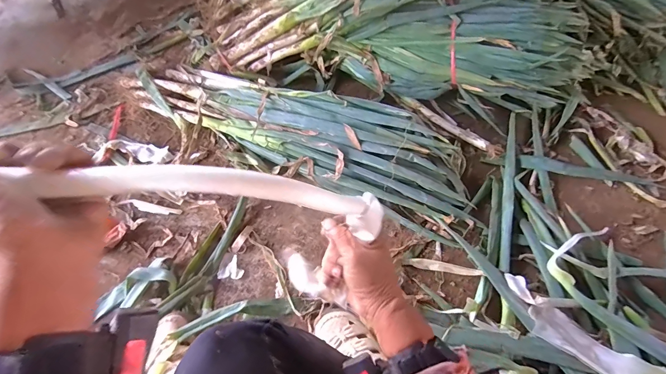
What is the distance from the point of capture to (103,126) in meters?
0.971

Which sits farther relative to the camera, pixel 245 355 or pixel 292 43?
pixel 292 43

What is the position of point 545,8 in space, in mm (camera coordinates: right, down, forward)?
(576, -485, 917)

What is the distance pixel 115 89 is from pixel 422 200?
978 millimetres

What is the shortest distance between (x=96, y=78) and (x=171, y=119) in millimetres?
329

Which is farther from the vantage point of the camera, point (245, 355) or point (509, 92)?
point (509, 92)

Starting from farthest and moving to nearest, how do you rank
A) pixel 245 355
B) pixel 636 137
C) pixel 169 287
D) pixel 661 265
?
1. pixel 636 137
2. pixel 661 265
3. pixel 169 287
4. pixel 245 355

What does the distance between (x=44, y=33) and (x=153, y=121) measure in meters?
0.645

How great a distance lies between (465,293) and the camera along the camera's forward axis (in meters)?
0.741

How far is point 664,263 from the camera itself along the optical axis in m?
0.793

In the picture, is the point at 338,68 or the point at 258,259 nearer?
the point at 258,259

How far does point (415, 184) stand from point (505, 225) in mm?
229

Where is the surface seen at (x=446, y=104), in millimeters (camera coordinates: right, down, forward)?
(355, -260, 1059)

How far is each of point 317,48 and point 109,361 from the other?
923 millimetres

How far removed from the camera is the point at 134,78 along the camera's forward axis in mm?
1003

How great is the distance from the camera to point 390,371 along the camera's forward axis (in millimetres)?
314

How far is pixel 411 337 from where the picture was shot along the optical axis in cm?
30.3

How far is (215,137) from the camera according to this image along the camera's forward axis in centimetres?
94.5

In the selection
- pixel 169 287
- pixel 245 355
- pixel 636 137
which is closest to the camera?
pixel 245 355

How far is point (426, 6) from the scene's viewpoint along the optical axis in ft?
3.013

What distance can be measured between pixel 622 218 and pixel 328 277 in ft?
2.871

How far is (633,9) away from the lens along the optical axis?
1.047 m

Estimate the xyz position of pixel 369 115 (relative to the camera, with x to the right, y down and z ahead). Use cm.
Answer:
(9.1, -18.2, 85.6)
